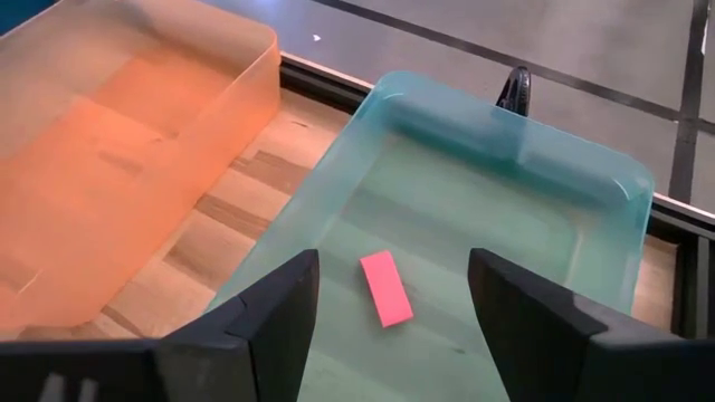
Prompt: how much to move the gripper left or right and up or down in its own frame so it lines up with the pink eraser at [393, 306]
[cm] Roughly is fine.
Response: 1 centimeter to the right, then 9 centimeters down

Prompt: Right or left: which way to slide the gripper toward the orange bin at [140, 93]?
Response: Left

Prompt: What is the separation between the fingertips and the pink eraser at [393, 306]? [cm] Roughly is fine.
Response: Approximately 14 centimeters

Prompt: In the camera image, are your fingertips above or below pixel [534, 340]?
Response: Above

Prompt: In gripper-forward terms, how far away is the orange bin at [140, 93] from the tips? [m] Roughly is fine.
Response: Approximately 0.26 meters

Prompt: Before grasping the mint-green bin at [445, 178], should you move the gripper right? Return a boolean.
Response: True

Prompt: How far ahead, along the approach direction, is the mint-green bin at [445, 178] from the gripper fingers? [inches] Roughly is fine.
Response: Approximately 7 inches

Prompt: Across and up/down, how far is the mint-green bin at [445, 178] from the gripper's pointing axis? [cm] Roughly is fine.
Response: 5 centimeters to the right, then 3 centimeters down

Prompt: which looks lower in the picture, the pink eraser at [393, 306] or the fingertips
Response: The pink eraser at [393, 306]

